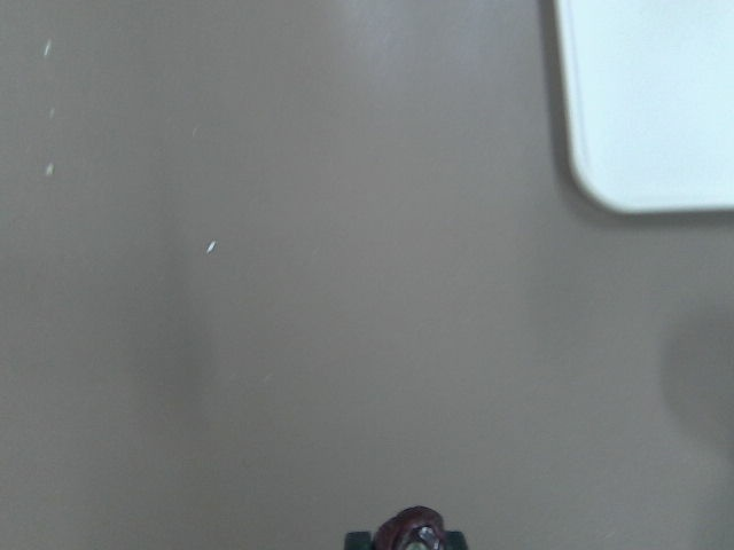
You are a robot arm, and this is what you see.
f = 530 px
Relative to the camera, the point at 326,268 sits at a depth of 29.8 centimetres.
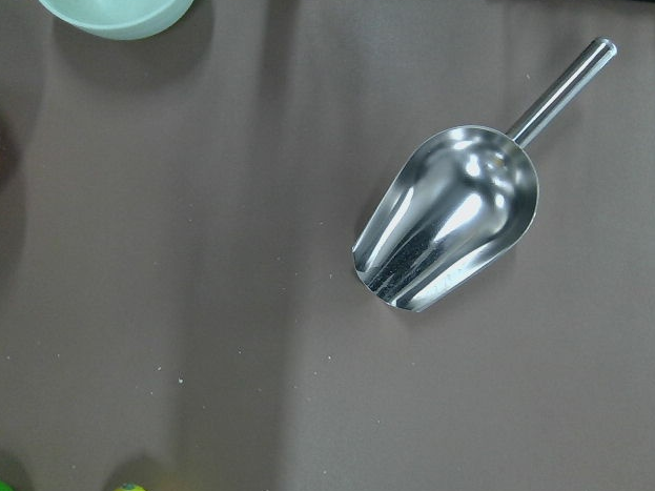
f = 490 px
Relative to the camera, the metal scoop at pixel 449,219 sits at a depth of 36.0 centimetres.
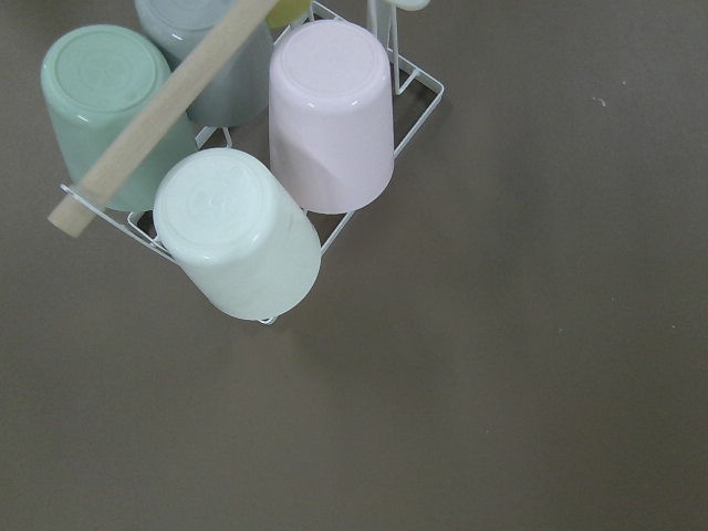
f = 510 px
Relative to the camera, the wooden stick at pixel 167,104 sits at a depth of 21.9 centimetres.
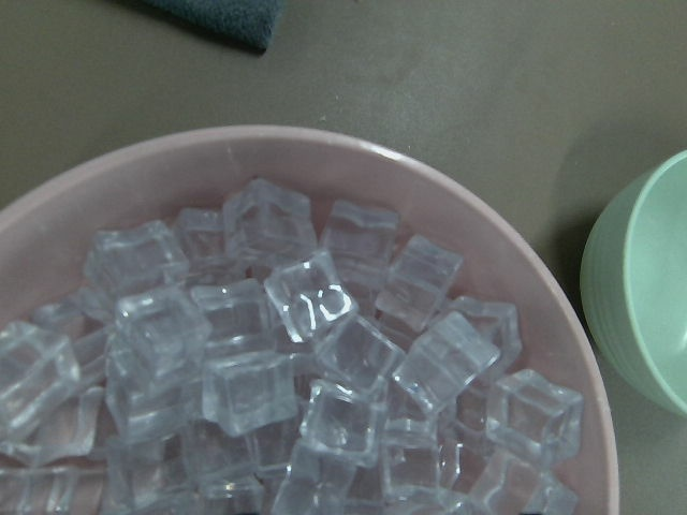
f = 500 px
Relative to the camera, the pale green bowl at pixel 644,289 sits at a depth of 28.2 centimetres.
